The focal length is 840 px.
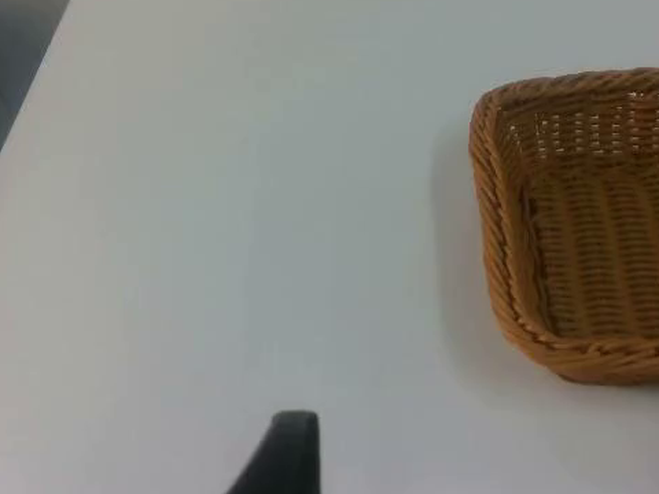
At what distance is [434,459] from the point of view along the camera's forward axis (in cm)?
41.8

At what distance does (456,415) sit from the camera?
16.99 inches

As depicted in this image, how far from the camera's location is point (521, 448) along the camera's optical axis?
1.368 ft

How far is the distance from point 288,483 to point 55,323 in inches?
16.78

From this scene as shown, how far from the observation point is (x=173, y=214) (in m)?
0.537

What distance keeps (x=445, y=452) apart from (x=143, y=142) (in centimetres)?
30.2

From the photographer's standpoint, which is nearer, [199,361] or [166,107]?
[199,361]

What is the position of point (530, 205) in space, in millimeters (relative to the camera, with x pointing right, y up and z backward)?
(121, 25, -503)

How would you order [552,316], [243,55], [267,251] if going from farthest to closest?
1. [243,55]
2. [267,251]
3. [552,316]

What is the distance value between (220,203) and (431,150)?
14.2cm

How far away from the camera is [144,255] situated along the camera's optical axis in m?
0.517

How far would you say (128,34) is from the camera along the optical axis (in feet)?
2.165

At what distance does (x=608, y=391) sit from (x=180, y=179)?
0.970 ft

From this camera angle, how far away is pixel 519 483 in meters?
0.406

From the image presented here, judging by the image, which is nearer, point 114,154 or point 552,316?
point 552,316

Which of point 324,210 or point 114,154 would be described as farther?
point 114,154

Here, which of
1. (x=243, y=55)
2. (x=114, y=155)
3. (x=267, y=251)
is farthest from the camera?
(x=243, y=55)

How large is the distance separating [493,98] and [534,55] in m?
0.139

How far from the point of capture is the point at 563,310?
452mm

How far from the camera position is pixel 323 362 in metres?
0.458

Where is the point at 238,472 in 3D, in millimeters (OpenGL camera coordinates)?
(-45, -113, -423)

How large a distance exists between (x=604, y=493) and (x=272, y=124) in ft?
1.048

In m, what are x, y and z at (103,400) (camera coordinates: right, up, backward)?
(-0.121, -0.082, -0.456)
